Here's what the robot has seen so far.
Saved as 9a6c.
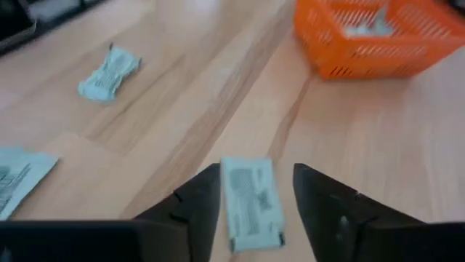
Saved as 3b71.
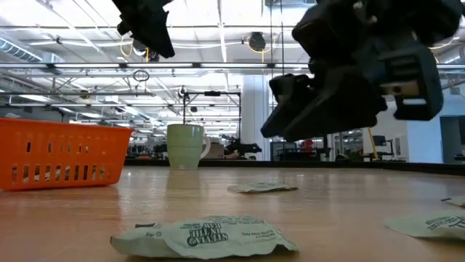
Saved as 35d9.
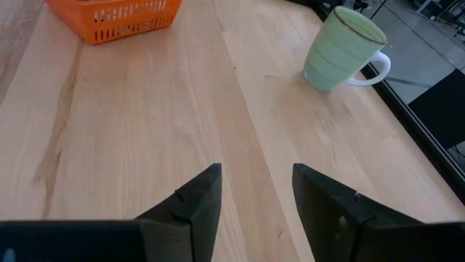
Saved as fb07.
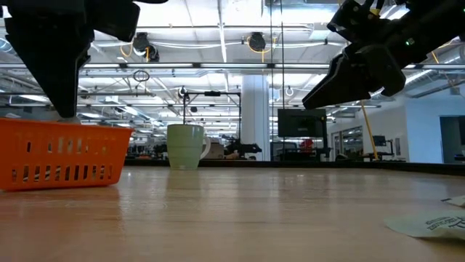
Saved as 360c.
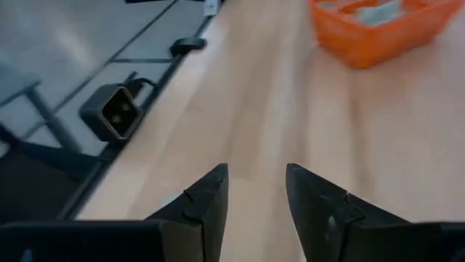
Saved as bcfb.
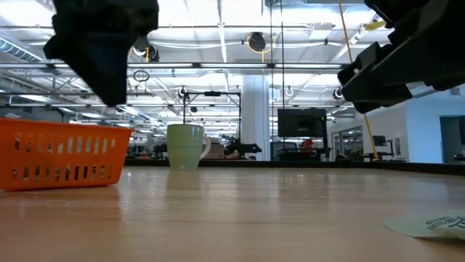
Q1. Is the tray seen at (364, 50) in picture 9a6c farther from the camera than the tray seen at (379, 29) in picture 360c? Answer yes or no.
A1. no

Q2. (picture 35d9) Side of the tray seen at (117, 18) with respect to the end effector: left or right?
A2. left

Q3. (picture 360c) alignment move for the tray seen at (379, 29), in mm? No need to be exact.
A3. 134mm to the right / 70mm up

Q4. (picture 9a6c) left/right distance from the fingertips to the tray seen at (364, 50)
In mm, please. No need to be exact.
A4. 102mm to the right

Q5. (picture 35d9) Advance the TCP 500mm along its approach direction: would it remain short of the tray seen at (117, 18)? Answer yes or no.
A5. no

